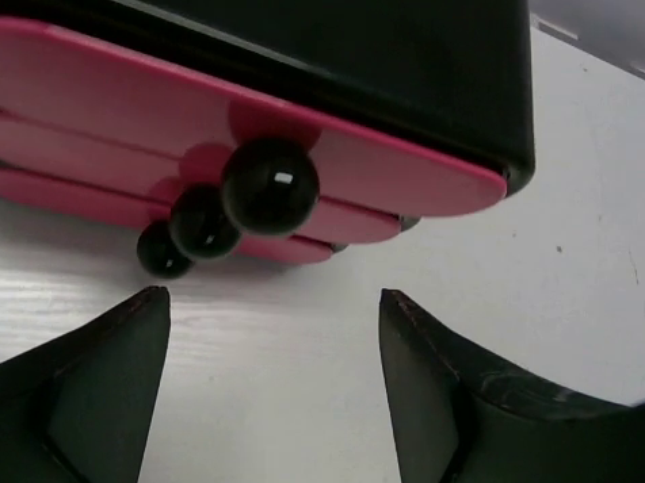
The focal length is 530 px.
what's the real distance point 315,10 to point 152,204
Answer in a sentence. The vector from point 315,10 to point 152,204 has a length of 0.130 m.
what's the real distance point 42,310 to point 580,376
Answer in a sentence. The vector from point 42,310 to point 580,376 has a length of 0.412 m.
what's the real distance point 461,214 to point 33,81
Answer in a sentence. The vector from point 461,214 to point 33,81 has a length of 0.154 m.
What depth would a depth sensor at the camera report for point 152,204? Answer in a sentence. The photo places point 152,204 at a depth of 0.239 m.
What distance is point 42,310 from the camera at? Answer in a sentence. In camera coordinates, point 42,310 has a depth of 0.257 m.
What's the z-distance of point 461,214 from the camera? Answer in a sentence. The estimated depth of point 461,214 from the camera is 0.212 m.
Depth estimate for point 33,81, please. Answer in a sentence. Along the camera's viewing axis, point 33,81 is 0.134 m out.
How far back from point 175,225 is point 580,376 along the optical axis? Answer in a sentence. The depth of point 580,376 exceeds that of point 175,225 by 0.246 m.
